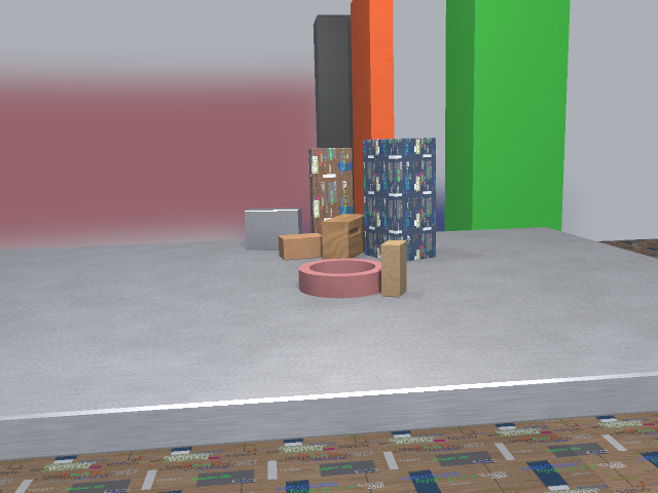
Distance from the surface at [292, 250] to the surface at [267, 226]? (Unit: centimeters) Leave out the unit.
10
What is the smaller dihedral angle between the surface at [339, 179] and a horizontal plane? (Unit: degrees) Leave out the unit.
90
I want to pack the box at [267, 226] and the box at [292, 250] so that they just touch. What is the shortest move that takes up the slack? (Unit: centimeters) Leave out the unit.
4
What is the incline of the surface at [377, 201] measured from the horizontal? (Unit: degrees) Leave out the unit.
90
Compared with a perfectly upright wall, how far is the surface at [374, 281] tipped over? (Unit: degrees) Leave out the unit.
0
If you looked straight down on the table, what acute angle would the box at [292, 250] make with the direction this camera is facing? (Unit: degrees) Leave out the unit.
74
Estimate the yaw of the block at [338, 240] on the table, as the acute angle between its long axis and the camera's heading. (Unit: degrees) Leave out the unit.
20
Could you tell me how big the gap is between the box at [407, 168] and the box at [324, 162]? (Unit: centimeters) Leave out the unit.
6
